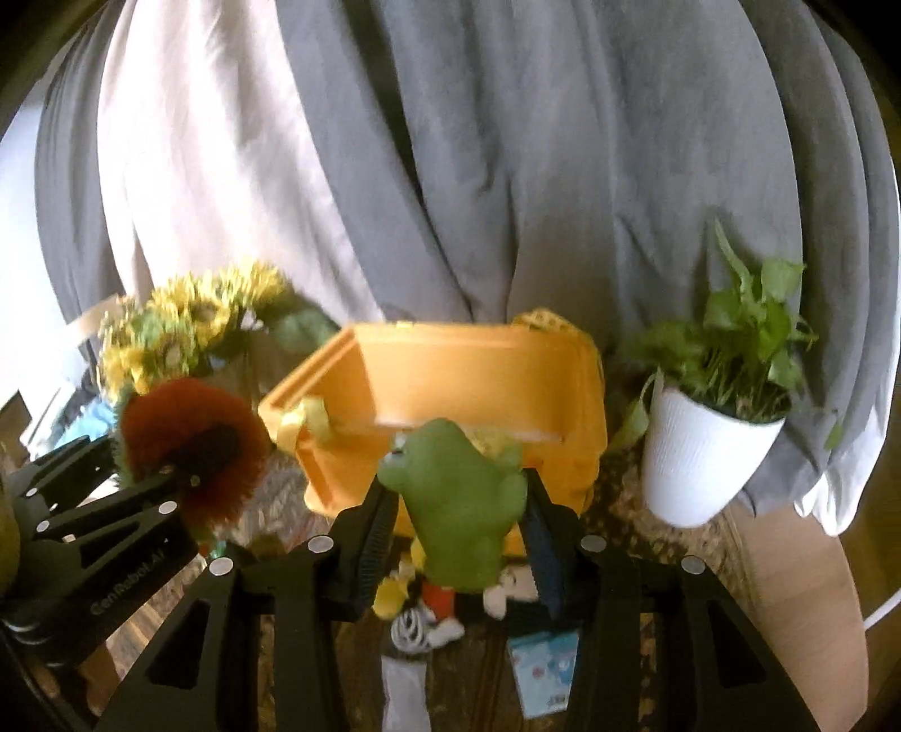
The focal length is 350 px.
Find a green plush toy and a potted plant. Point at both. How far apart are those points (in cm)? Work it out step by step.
Green plush toy: pixel (464, 499), depth ≈ 9.9 cm
Potted plant: pixel (727, 379), depth ≈ 23.7 cm
Gap in the image plane ≈ 24.0 cm
Depth gap = 23.7 - 9.9 = 13.8 cm
Straight-line distance = sqrt(gap in the image plane^2 + depth gap^2) = sqrt(24.0^2 + 13.8^2) = 27.7 cm
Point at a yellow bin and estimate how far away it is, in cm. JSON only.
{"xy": [383, 379], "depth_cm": 44.5}
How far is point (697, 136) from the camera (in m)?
0.19
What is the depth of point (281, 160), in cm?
34.0
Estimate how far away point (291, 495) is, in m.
0.38
